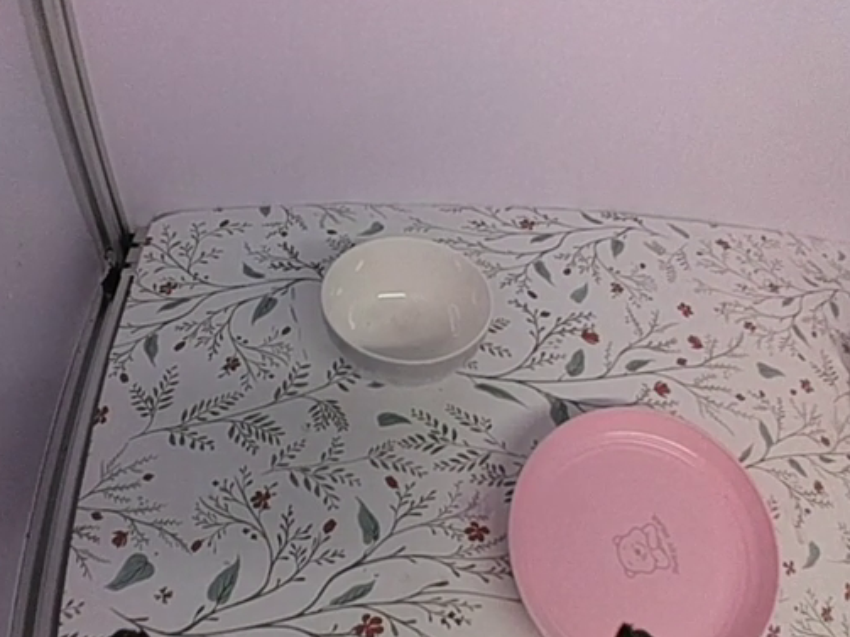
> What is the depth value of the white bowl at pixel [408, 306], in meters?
0.427 m
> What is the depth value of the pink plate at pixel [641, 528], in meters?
0.348 m
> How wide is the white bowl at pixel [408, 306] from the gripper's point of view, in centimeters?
11.4 cm
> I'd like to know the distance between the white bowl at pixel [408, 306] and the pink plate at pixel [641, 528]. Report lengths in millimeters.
230 mm
